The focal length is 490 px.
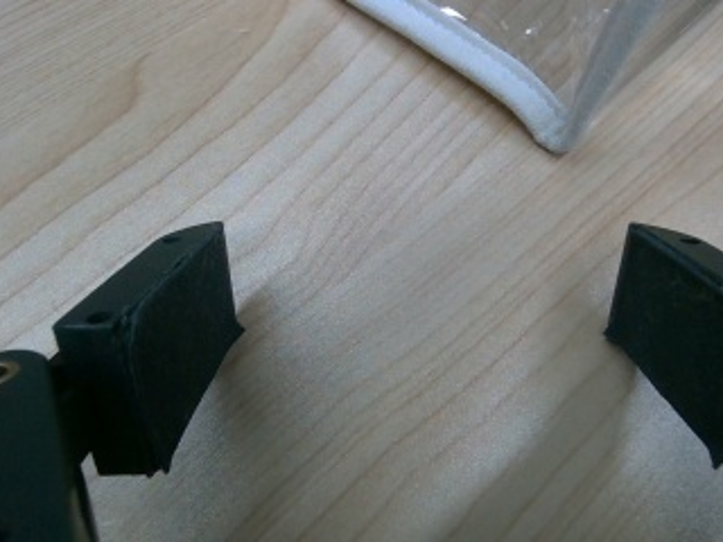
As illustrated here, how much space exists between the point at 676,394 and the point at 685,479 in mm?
24

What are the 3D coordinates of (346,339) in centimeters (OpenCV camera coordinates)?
(-0.3, 1.4, 10.1)

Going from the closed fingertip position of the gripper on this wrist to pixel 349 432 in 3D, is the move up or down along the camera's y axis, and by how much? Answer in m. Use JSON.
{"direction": "down", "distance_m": 0.024}

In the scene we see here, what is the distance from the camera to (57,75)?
5.16 inches

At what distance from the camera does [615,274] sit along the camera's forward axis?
0.343 feet

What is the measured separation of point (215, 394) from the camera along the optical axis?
3.84 inches

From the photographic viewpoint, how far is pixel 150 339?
0.214ft

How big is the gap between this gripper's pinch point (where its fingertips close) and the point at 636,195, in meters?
0.053

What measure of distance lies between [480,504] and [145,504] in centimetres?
6.1

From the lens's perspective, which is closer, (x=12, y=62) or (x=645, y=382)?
(x=645, y=382)

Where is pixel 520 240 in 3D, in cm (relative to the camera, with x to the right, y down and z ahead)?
(3.6, -0.7, 10.8)

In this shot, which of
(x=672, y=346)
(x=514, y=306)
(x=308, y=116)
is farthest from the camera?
(x=308, y=116)

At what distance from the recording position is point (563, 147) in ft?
0.380

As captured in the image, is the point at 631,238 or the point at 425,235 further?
the point at 425,235

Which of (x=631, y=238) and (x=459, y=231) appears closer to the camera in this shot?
(x=631, y=238)

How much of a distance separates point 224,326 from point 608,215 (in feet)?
0.286

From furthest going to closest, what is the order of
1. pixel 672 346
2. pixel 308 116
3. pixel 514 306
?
pixel 308 116 > pixel 514 306 > pixel 672 346

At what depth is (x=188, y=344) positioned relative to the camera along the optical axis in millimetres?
75

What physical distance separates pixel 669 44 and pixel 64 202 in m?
0.162

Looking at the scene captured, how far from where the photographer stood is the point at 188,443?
9.4 centimetres

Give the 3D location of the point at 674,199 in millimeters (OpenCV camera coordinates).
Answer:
(74, -17, 111)

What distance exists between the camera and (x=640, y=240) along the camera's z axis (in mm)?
82

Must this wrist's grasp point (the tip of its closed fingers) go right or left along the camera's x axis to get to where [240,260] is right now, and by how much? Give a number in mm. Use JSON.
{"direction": "left", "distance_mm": 44}

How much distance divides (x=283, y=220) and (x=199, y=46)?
6.0 cm

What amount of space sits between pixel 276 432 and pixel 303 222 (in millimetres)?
45

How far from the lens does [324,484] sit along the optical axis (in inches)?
3.55

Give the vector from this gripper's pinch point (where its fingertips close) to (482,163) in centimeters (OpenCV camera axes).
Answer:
(1.2, -3.2, 0.5)
